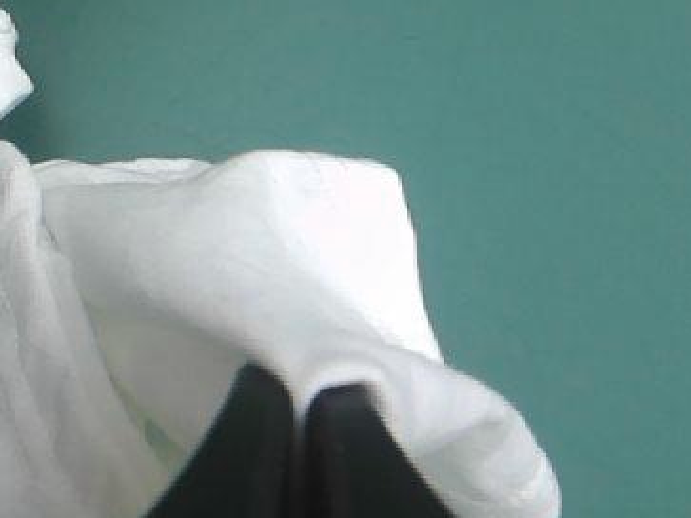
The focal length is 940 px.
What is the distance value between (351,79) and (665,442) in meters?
0.18

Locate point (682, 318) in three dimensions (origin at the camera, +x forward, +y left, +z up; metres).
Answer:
(0.381, -0.131, -0.023)

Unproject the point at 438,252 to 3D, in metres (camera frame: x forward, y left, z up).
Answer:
(0.362, -0.035, 0.003)

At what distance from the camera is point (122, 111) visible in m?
0.34

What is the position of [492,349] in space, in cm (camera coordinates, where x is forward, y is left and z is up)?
(36.5, -5.5, -3.4)

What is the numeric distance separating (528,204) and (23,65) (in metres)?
0.20

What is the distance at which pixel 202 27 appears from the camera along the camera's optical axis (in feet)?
1.13

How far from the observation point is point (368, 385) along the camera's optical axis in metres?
0.12

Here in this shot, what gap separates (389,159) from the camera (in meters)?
0.36

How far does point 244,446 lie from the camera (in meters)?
0.10

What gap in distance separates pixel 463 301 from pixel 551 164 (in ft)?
0.21

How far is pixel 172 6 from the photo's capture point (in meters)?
0.34

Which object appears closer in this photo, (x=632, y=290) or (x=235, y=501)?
(x=235, y=501)

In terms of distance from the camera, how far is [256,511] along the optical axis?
85 millimetres

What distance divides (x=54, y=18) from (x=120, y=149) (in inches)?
2.13

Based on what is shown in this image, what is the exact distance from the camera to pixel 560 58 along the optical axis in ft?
1.23

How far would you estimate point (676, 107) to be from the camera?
384 mm

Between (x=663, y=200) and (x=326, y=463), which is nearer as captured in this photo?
(x=326, y=463)

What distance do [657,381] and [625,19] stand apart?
0.14 meters

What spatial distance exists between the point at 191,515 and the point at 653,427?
323mm
